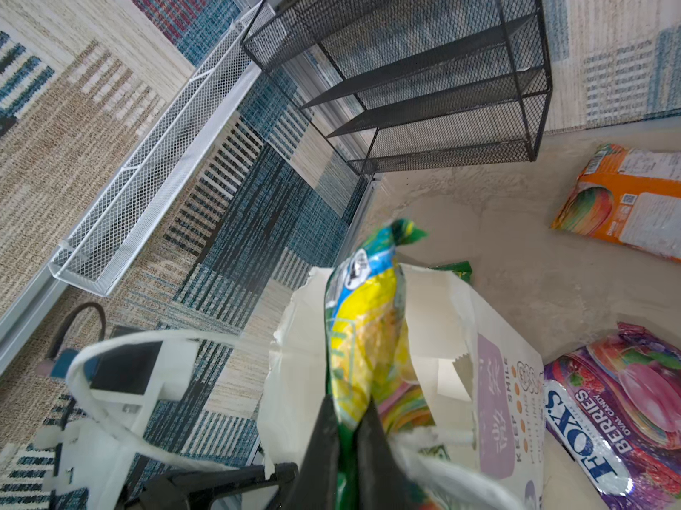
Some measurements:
[request] What's the depth of the green packet at <366, 326> in this frame? Roughly is fine.
[reply] about 8 centimeters
[request] What's the depth of the purple packet at <650, 410> in this frame? Roughly is fine.
[reply] about 25 centimeters
[request] What's the depth of point <416, 136> in this frame? Roughly is fine.
[reply] about 57 centimeters
[request] What's the depth of point <573, 120> in this frame? Roughly is fine.
[reply] about 45 centimeters
[request] What's the depth of point <95, 99> in this frame? Roughly is fine.
[reply] about 39 centimeters
[request] What's the depth of point <609, 279> in this frame? Roughly is fine.
[reply] about 34 centimeters
[request] Estimate depth: point <658, 327>. Roughly is fine.
[reply] about 30 centimeters
